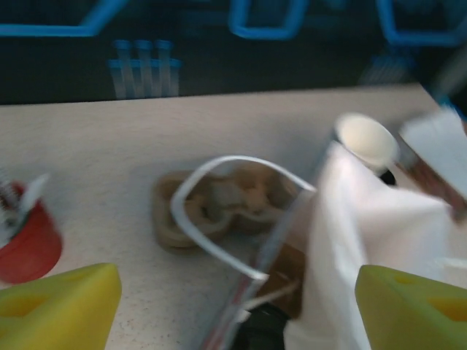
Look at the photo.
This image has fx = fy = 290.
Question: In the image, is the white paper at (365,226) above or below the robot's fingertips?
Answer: above

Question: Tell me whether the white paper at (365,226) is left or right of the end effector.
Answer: right

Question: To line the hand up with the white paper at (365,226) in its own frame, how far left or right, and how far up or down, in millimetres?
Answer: right: 129 mm / down: 104 mm

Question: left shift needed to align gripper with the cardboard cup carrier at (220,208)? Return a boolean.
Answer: true

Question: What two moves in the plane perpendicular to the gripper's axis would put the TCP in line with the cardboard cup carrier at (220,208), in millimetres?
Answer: left: 25 mm / down: 150 mm

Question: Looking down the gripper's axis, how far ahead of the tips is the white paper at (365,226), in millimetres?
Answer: 166 mm

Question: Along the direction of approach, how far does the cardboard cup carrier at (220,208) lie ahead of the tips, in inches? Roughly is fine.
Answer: 10 in

